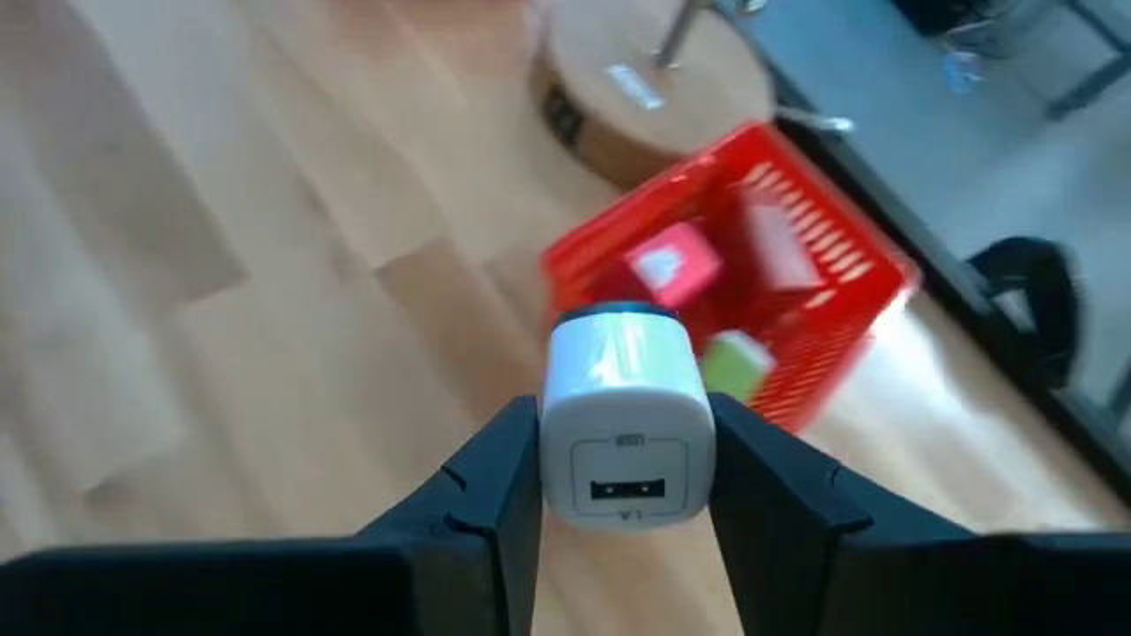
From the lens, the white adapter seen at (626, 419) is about 9 cm away.
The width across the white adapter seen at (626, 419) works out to 3 cm.
